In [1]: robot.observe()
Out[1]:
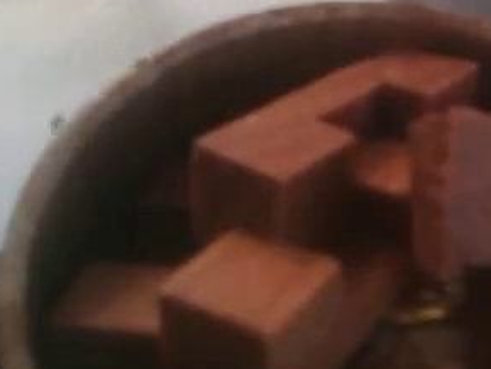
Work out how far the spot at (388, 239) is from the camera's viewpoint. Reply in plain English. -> Around 0.085 m.
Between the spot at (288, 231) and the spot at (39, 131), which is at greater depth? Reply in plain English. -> The spot at (39, 131) is deeper.
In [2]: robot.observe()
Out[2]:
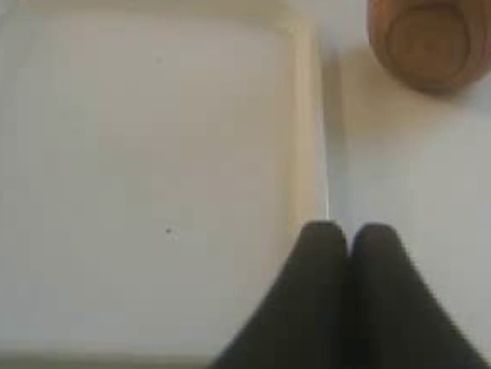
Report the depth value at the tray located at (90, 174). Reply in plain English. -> Its depth is about 0.370 m.
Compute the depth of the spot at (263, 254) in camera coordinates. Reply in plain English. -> The camera is 0.336 m from the spot at (263, 254).
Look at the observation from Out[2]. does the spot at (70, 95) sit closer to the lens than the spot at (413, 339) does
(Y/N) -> N
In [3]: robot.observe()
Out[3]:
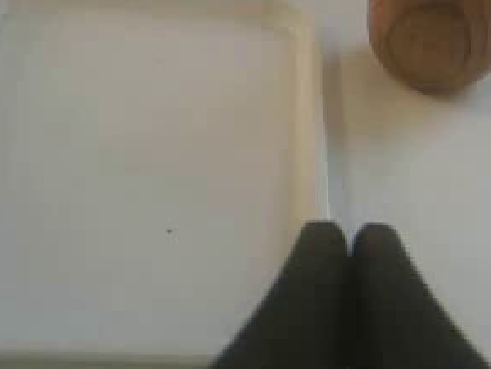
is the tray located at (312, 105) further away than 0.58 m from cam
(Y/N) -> N
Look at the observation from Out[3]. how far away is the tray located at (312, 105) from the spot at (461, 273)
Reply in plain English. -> approx 0.112 m
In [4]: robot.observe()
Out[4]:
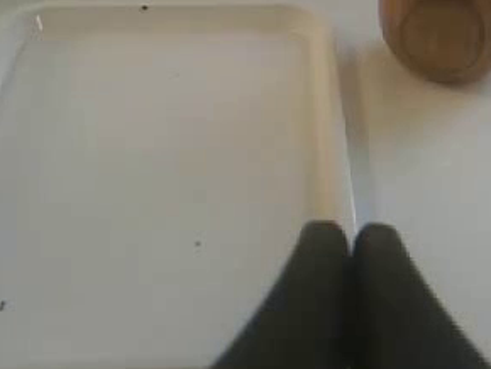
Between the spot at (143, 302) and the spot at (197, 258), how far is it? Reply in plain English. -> Approximately 0.029 m.
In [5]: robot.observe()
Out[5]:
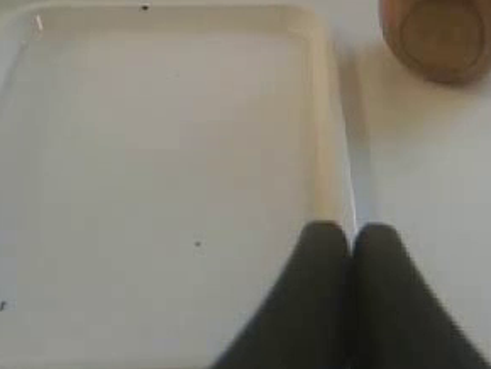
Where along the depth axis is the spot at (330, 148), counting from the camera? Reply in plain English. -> About 0.390 m.
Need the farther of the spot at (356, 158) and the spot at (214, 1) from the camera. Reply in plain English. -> The more distant is the spot at (214, 1).
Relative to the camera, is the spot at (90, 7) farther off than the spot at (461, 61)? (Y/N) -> Y
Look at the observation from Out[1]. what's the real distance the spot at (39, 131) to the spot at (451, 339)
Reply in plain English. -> Best guess: 0.186 m.
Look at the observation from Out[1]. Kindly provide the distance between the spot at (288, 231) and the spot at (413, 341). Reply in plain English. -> approx 0.019 m
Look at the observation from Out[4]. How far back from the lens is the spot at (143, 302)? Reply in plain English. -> Roughly 0.342 m.
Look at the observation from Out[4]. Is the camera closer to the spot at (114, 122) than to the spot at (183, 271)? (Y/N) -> N
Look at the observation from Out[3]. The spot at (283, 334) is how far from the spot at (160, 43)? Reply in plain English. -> Just about 0.374 m.
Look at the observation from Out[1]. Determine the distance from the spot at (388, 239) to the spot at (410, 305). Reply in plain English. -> Estimated: 0.007 m.
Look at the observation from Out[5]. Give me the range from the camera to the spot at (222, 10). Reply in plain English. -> About 0.492 m from the camera.
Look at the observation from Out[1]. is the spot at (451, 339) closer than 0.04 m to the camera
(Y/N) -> N
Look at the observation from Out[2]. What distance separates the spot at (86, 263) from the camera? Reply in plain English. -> Approximately 0.333 m.
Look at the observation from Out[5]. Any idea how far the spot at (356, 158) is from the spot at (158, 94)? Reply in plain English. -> About 0.115 m apart.
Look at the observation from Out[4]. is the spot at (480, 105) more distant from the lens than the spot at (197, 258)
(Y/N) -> Y
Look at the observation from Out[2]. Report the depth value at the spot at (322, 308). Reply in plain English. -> Somewhere near 0.093 m.
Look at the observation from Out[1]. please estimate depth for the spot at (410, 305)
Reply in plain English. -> That's 0.083 m.
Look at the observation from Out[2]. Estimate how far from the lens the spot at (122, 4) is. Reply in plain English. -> Looks like 0.470 m.
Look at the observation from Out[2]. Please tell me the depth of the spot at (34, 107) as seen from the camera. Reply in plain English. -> 0.403 m, roughly.
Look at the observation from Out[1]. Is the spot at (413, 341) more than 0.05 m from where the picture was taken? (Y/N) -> Y
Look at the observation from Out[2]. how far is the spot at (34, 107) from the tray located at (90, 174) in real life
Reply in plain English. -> About 0.056 m apart.
